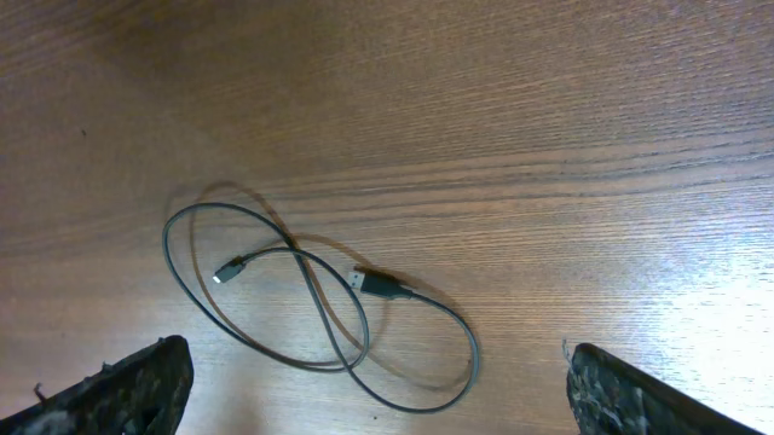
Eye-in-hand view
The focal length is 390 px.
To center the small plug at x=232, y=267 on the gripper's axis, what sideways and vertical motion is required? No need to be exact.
Move 13 centimetres left and 11 centimetres down.
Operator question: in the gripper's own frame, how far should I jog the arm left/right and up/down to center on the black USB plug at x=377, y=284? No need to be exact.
You'd move 1 centimetre left and 9 centimetres down.
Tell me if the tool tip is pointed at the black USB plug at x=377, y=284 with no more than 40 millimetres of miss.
No.
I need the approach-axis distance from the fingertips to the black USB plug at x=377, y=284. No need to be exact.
Looks like 17 centimetres.
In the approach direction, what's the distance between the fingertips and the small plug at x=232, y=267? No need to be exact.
It's 21 centimetres.
